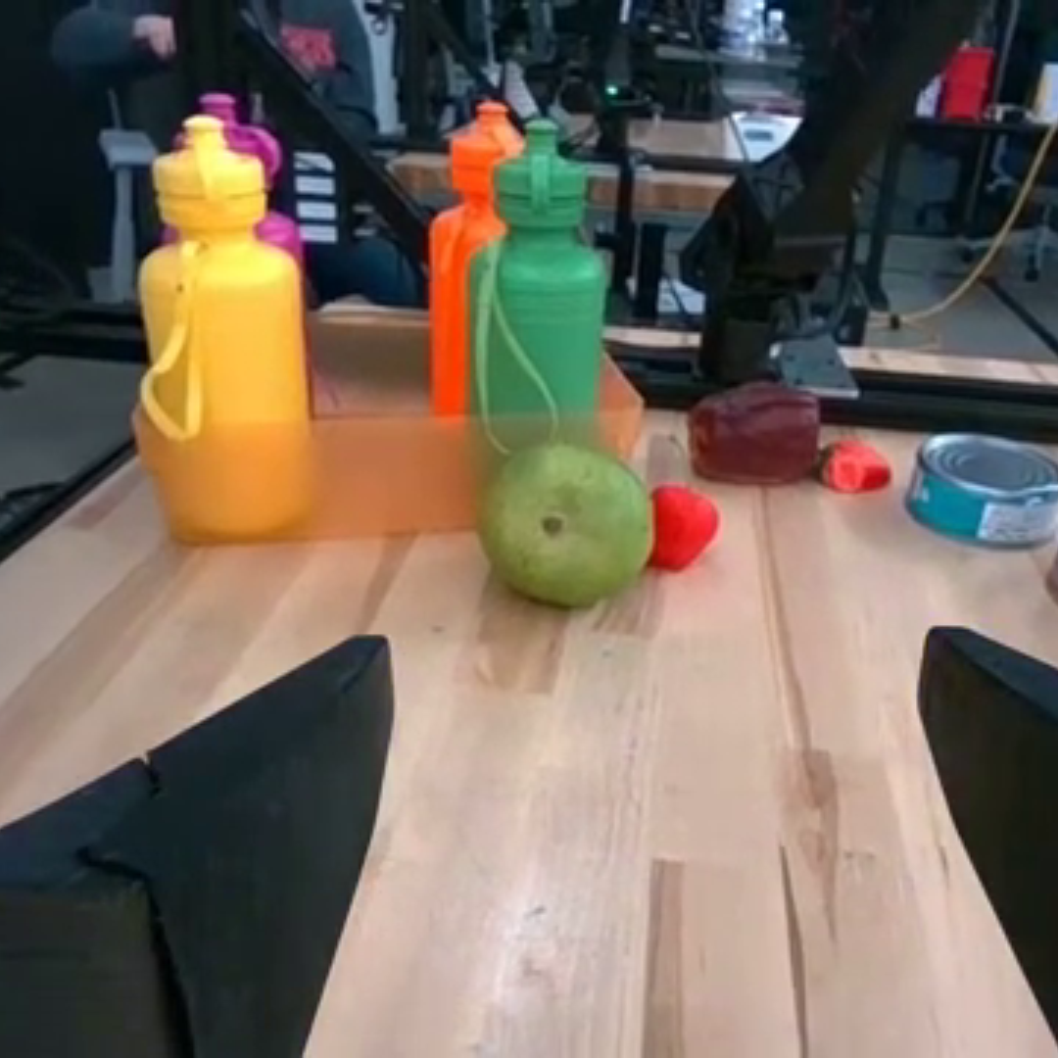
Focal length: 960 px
<question>Quick check: is the green pear more than 3 cm wide? Answer yes or no.</question>
<answer>Yes.</answer>
<question>Imagine sliding the green pear at pixel 565,518 to where the red strawberry at pixel 683,509 is: how far left/right, up/down and forward/back does it go, by the camera's axes? Answer in centimeters. No need to be exact.</question>
<answer>Right by 6 cm, up by 0 cm and forward by 7 cm.</answer>
